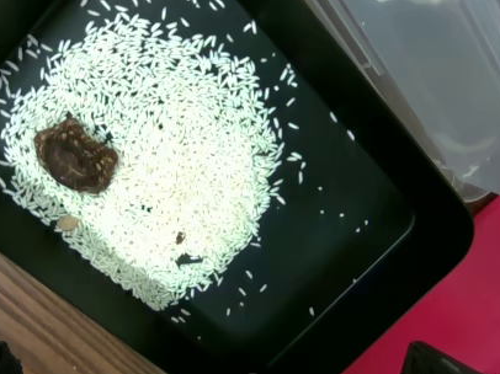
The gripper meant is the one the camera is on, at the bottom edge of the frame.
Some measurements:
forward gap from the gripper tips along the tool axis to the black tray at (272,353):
14.1 centimeters
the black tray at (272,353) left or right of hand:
right
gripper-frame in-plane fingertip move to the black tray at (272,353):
4.3 centimeters right / 13.5 centimeters down
